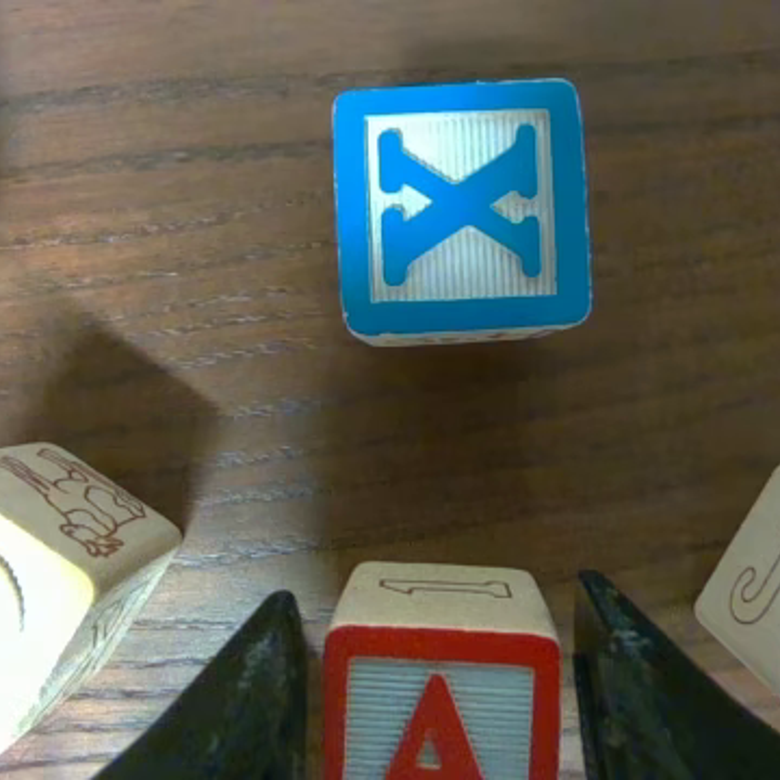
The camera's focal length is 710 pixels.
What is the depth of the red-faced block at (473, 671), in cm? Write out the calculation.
Actual span ≈ 2.7 cm
Edge pixels: (323, 671), (560, 671)
Apparent span = 560 − 323 = 237 px
Distance from the camera = focal length × actual span ÷ apparent span = 710 × 2.7 ÷ 237 = 8.1 cm
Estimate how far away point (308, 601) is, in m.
0.116
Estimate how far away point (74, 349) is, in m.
0.117
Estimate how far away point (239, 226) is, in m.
0.117
